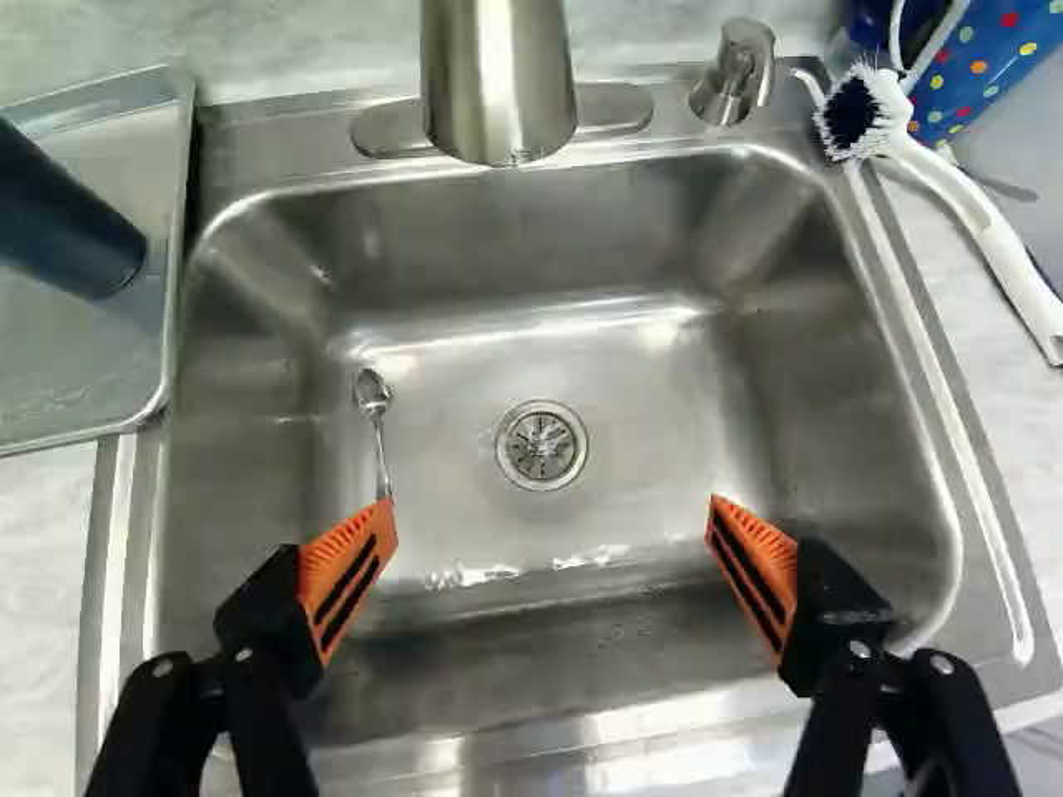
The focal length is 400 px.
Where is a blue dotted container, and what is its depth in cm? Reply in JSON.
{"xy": [984, 68], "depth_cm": 27.2}
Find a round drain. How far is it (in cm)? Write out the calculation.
Pixel: (542, 447)
Edges: (495, 445), (587, 445)
Size in the image = 587 - 495 = 92 px
Physical size ~ 11.2 cm
Depth = focal length * physical size / size in the image = 400 * 11.2 / 92 = 48.7 cm
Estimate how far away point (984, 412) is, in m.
0.289
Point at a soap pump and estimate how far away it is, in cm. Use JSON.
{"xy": [729, 85], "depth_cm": 33.2}
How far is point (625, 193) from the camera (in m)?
0.376
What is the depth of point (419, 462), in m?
0.478
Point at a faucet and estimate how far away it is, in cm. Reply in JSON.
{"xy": [497, 75], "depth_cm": 11.8}
